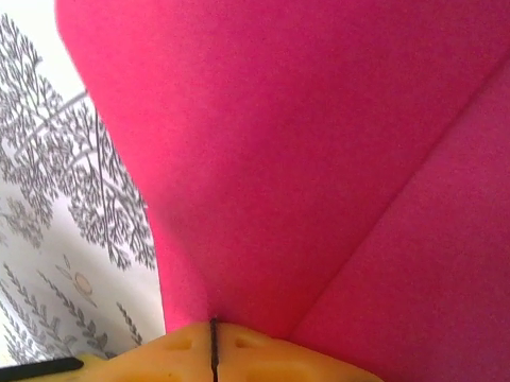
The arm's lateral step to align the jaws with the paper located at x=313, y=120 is 1.4 cm to the right.
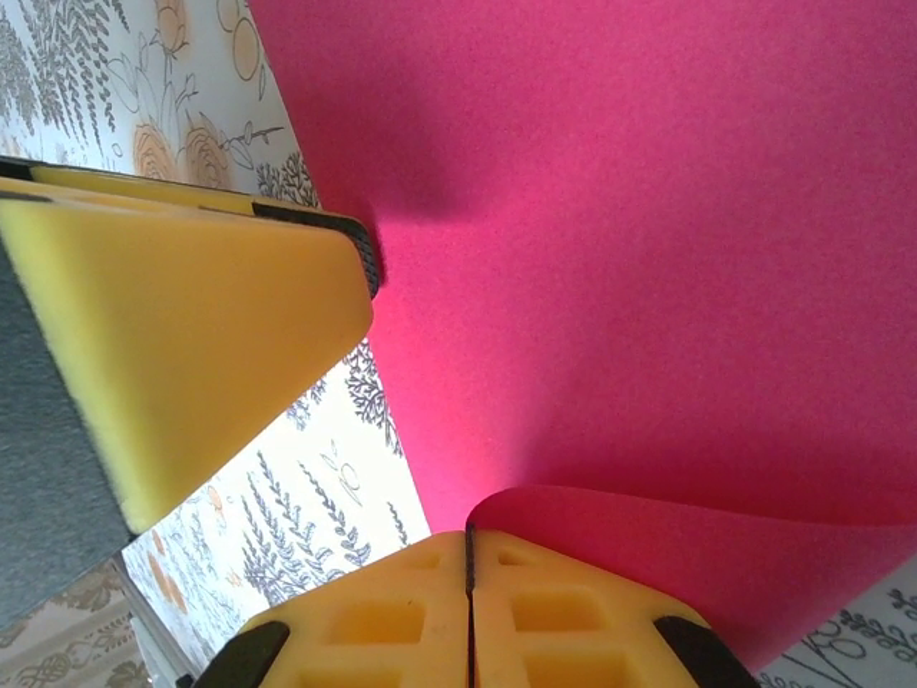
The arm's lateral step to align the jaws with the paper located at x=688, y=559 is 2.7 cm to the right.
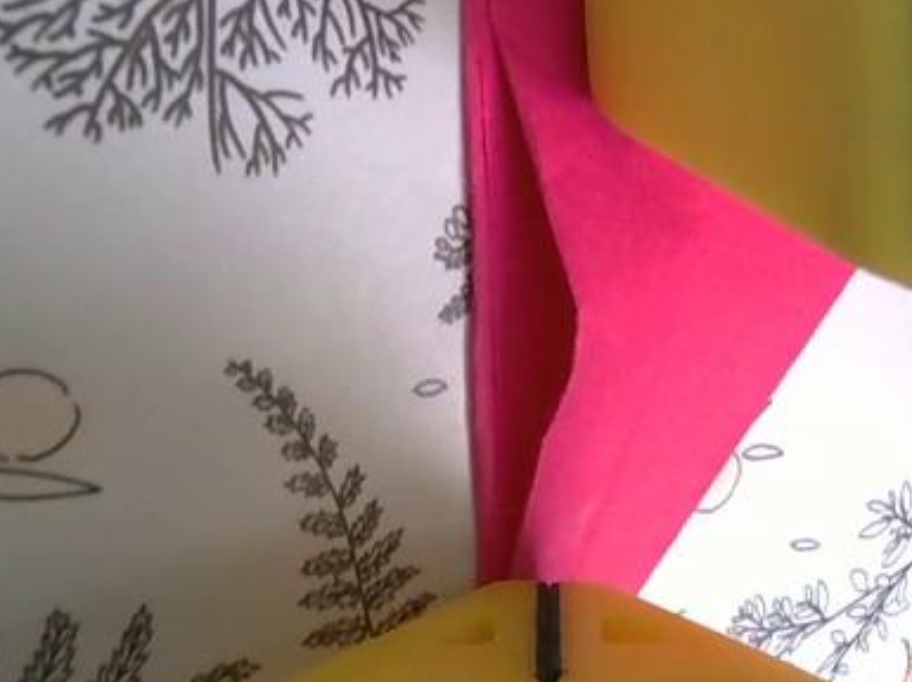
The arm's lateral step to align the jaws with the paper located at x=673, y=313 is 1.4 cm to the right.
